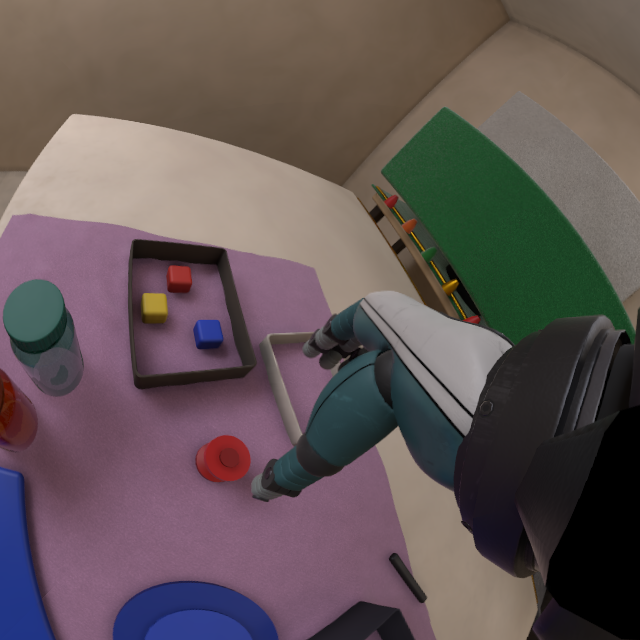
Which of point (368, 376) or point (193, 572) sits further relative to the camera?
point (193, 572)

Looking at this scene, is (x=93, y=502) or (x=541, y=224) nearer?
(x=93, y=502)

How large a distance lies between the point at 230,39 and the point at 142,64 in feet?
1.511

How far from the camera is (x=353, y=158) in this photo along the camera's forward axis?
1.873 m

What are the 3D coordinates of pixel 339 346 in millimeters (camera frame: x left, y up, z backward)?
(-15, -20, -210)

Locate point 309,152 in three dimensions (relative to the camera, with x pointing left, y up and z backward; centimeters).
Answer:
(7.4, 117.5, -170.6)

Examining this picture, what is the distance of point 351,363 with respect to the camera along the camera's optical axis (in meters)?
0.097

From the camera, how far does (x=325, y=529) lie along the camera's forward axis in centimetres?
29.8

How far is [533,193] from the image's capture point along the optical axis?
0.607 metres

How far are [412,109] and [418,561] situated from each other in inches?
93.67

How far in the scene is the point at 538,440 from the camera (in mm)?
31

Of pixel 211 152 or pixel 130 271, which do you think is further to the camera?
pixel 211 152

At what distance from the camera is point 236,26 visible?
771mm

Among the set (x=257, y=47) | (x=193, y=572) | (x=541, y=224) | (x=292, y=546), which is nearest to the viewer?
(x=193, y=572)

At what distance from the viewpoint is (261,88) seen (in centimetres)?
116.4

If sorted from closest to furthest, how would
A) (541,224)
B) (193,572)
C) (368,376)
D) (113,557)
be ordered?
(368,376), (113,557), (193,572), (541,224)

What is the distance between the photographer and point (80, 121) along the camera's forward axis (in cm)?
38.3

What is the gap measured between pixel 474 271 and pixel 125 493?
3.159ft

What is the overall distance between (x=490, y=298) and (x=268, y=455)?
30.10 inches

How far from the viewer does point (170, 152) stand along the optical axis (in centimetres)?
52.7

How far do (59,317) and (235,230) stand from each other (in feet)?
1.346

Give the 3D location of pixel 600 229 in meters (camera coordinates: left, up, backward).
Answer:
(-1.323, 0.427, -0.778)

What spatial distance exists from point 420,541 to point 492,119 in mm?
1932
